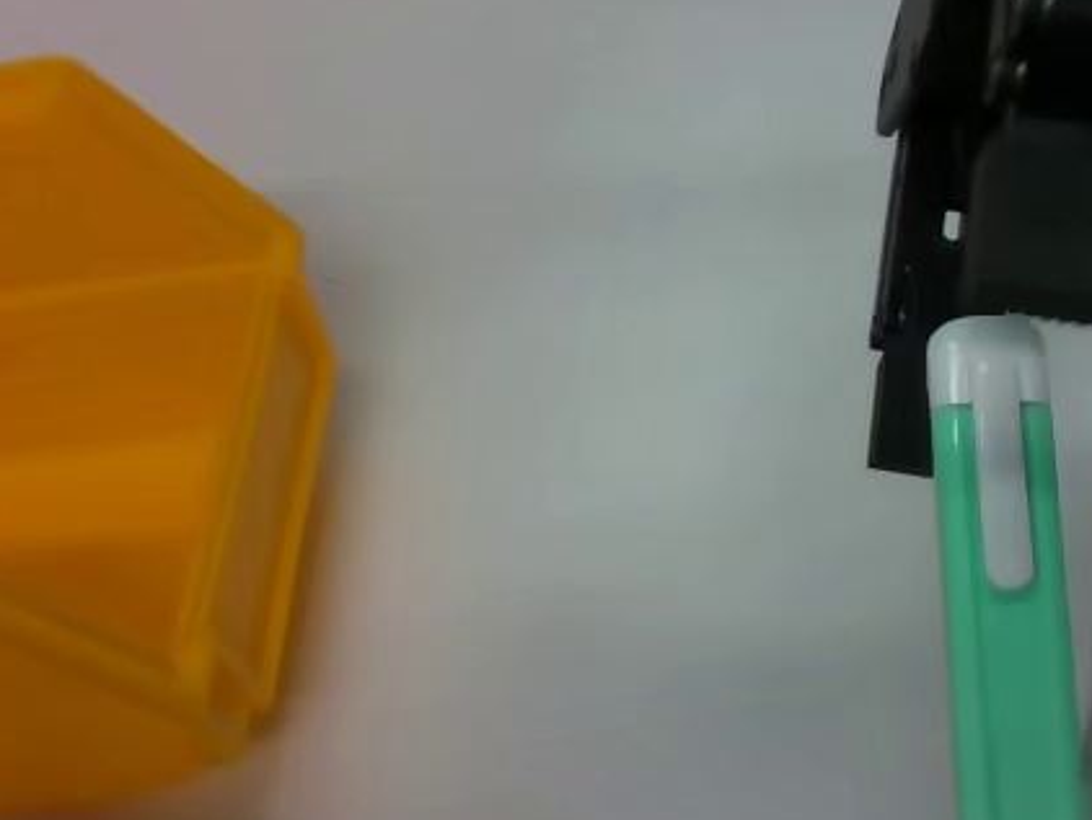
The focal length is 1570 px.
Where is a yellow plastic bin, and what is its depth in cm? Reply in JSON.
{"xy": [94, 360], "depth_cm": 41.4}
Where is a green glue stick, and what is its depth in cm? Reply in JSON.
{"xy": [997, 629], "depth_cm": 20.7}
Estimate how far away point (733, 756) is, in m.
0.35
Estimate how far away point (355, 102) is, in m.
0.54
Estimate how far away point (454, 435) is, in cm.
42.8
